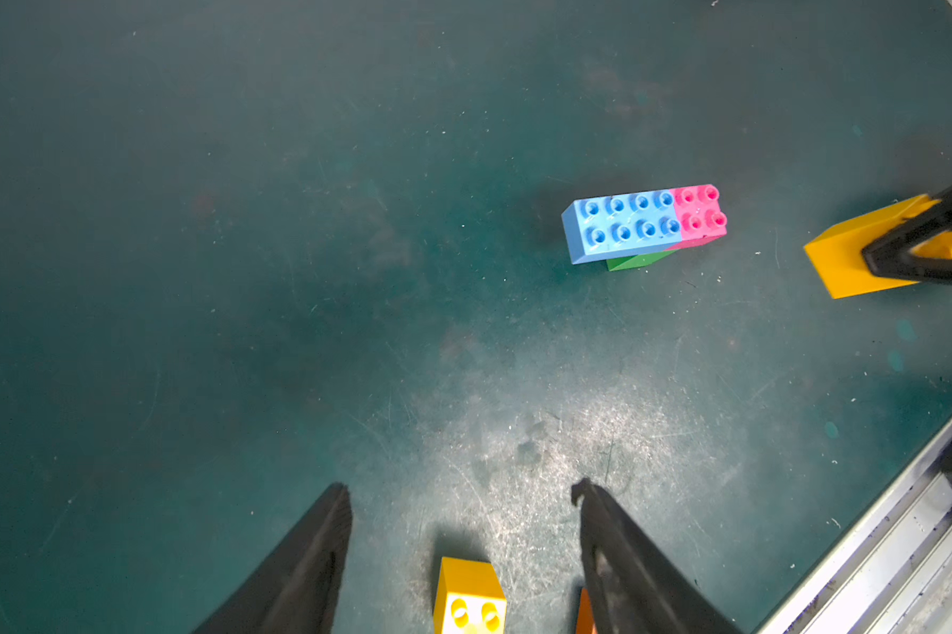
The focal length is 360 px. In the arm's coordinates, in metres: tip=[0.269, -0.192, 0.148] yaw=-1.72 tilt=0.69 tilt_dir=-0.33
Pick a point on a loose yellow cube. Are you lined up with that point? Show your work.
Loose yellow cube: at (469, 598)
Where the gripper would land if lowered straight down: (433, 440)
Error right in the image ≈ 0.017 m
Error up in the image ≈ -0.067 m
Image right, in the arm's axes = (cos(yaw), sin(yaw)) = (cos(-1.72), sin(-1.72)) = (-0.149, -0.989)
Image up, in the arm's axes = (-sin(yaw), cos(yaw)) = (0.989, -0.149)
Move = error right · image right + error up · image up = 0.017 · (-0.149, -0.989) + (-0.067) · (0.989, -0.149) = (-0.069, -0.007) m
Goal = tip + move = (0.269, -0.192) + (-0.069, -0.007) = (0.200, -0.199) m
Length of the move = √((-0.069)² + (-0.007)²) = 0.069 m
Lined up (within 0.02 m)? 0.069 ≥ 0.02, so no
